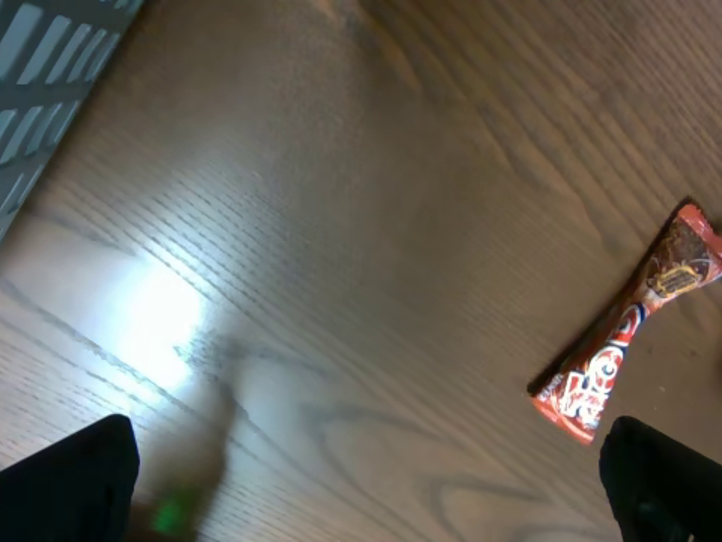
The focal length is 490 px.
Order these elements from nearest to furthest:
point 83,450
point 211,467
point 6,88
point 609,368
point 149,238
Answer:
point 83,450 < point 6,88 < point 149,238 < point 609,368 < point 211,467

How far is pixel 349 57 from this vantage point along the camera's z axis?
28.1cm

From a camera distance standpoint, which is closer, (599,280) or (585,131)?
(585,131)

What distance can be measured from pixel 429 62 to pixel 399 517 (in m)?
0.334

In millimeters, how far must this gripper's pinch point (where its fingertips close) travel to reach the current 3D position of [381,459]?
293

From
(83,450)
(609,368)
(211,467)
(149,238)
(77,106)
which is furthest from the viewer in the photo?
(211,467)

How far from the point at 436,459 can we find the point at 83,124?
0.328m

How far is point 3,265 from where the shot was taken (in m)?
0.292

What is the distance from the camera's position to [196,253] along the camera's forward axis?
304 mm

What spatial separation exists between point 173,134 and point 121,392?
17.3cm

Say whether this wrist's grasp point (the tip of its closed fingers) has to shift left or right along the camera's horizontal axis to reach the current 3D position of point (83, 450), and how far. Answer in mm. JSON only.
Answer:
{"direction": "left", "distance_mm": 46}

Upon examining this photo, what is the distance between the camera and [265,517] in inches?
14.64

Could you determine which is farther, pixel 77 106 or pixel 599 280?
pixel 599 280

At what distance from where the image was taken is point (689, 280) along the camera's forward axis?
0.322 meters

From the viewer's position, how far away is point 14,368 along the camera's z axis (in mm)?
312

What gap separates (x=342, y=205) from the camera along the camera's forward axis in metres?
0.306

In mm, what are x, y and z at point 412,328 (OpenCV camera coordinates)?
(36, 40, 337)

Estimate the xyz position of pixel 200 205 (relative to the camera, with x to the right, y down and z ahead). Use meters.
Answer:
(-0.097, -0.039, 0.296)

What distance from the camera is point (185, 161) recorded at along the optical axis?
11.31 inches

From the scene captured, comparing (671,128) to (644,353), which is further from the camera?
(644,353)

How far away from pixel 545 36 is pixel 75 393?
37.4cm

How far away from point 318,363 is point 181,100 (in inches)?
7.31

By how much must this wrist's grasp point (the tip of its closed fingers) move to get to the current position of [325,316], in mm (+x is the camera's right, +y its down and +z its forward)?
(-24, -3, 232)

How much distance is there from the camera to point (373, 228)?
1.026 feet

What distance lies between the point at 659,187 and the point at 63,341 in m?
0.406

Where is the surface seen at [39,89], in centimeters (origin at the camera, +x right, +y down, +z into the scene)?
(-13.1, -7.4, 19.9)

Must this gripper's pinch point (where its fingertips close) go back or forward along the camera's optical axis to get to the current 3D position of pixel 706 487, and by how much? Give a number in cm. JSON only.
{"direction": "back", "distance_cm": 2.9}
